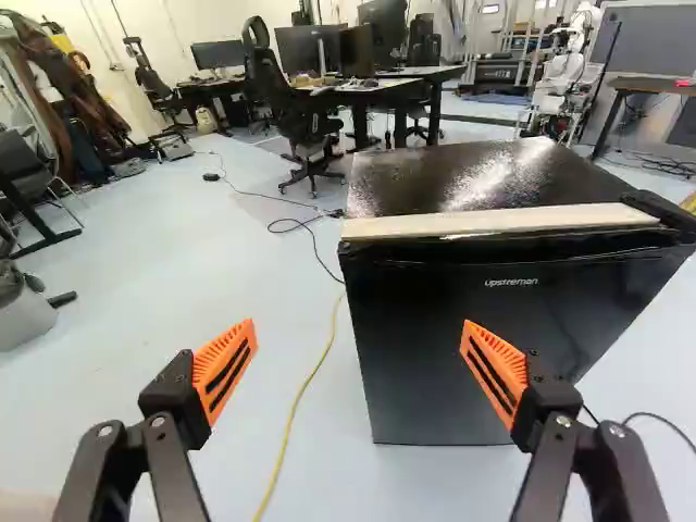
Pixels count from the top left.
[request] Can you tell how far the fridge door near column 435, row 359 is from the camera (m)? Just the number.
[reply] 0.51
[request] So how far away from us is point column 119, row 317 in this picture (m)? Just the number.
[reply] 1.45
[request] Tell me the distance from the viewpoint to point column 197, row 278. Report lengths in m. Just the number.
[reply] 1.65
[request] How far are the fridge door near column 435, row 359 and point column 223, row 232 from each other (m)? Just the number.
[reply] 2.04
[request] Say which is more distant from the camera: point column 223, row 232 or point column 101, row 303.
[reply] point column 223, row 232
